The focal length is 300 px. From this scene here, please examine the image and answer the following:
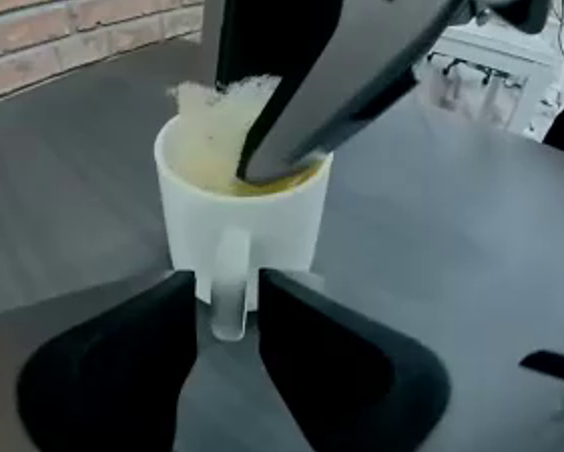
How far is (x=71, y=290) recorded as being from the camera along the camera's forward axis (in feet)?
0.56

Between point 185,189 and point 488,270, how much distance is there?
22.0cm

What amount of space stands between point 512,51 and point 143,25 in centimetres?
88.7

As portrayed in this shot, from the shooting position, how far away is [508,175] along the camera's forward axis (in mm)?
292

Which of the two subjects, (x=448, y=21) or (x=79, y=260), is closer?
(x=448, y=21)

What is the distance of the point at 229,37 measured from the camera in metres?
0.12

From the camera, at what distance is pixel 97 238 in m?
0.20

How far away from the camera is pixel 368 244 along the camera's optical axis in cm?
22.6

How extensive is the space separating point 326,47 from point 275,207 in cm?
6.1

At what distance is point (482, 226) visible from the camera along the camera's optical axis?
0.800ft

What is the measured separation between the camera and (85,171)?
0.798 feet

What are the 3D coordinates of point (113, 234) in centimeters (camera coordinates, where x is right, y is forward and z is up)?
(-12.1, 20.5, -1.1)

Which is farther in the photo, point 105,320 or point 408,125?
point 408,125

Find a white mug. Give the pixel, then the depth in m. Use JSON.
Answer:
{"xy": [267, 219], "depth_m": 0.113}

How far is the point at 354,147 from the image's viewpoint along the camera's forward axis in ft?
1.00

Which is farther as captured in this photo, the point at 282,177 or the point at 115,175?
the point at 115,175

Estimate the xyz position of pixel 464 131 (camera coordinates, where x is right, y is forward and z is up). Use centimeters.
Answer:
(23.0, 34.6, 10.3)

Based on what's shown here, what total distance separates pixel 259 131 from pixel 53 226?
188 millimetres
